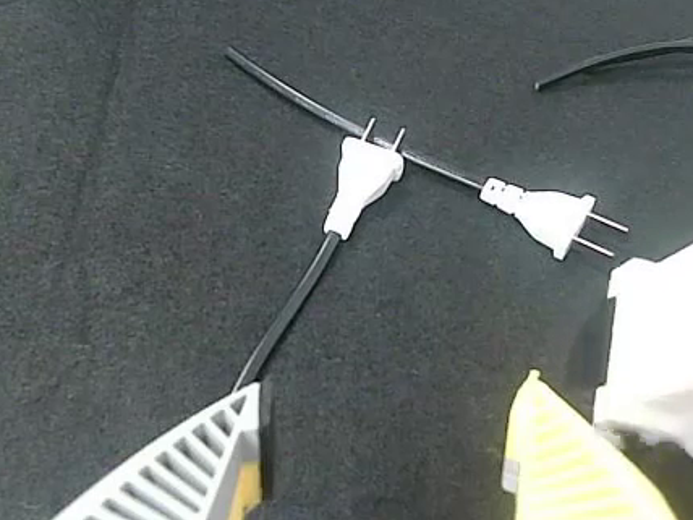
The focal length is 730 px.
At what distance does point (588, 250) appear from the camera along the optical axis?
10.83 inches

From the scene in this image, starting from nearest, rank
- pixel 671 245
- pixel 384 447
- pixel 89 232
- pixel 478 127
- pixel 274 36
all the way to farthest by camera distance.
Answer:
1. pixel 384 447
2. pixel 89 232
3. pixel 671 245
4. pixel 478 127
5. pixel 274 36

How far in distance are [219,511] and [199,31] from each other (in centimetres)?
26.6

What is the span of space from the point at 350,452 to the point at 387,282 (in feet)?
0.21

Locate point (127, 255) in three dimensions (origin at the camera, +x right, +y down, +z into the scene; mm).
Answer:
(-77, -2, 256)

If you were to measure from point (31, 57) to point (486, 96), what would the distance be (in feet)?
0.63

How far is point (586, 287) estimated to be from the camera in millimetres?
266

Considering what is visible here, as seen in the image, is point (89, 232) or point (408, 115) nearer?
point (89, 232)

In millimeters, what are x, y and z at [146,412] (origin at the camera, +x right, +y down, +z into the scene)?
(-62, 47, 225)

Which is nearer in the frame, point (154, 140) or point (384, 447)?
point (384, 447)

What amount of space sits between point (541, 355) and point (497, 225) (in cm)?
5.3

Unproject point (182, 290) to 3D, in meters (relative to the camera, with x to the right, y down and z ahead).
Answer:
(-0.056, 0.011, 0.250)

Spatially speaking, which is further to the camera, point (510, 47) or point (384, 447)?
point (510, 47)

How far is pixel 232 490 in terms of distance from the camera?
0.10 m

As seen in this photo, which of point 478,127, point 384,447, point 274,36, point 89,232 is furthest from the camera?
point 274,36

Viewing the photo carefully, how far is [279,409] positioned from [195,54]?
0.542 feet

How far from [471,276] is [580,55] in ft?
0.43

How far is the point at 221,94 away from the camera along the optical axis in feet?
0.99

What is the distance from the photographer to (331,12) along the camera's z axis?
0.34 metres

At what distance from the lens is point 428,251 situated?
26.8 centimetres

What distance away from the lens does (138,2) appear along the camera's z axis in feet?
1.08

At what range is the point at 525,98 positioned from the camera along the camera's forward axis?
31.6cm

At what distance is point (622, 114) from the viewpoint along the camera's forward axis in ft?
1.04
